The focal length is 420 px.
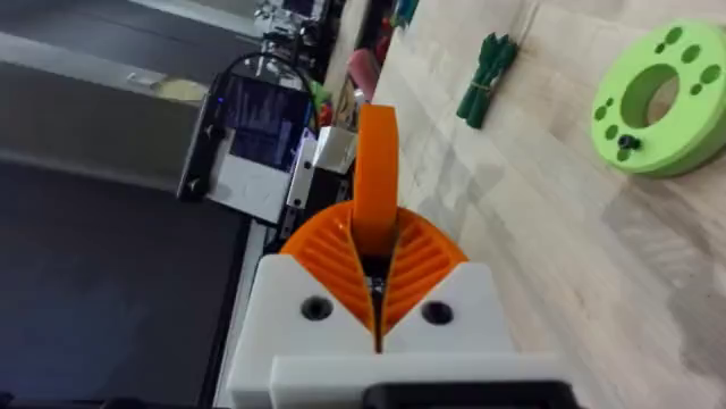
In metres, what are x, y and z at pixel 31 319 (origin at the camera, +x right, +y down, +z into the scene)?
(-0.826, 0.297, 1.016)

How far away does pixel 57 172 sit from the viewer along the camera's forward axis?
1.218 metres

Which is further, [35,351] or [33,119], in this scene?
[33,119]

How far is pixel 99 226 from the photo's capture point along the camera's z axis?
118.1cm

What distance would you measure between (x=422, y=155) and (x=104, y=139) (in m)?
1.162

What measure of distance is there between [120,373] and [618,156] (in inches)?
46.73

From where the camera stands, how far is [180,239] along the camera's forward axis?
124.2 centimetres

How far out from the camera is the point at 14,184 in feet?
3.789

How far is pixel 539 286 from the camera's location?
32.6 cm

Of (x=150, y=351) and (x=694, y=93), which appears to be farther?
(x=150, y=351)

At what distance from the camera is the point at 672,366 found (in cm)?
21.7

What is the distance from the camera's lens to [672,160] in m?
0.221

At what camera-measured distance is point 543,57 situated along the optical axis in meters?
0.382

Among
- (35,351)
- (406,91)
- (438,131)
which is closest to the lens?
(438,131)

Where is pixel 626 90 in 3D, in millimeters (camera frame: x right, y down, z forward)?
(162, -68, 260)

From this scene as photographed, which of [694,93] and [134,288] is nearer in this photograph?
[694,93]

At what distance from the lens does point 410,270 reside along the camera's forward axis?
0.150m

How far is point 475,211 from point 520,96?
0.125 meters

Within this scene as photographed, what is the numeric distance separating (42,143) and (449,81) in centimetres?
127.4

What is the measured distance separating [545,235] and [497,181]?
9.6cm

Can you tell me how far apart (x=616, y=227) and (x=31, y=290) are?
1.292m

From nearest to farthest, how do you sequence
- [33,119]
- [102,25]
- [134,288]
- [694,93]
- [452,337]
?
1. [452,337]
2. [694,93]
3. [134,288]
4. [33,119]
5. [102,25]

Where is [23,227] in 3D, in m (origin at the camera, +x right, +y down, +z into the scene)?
(-0.922, 0.078, 1.108)
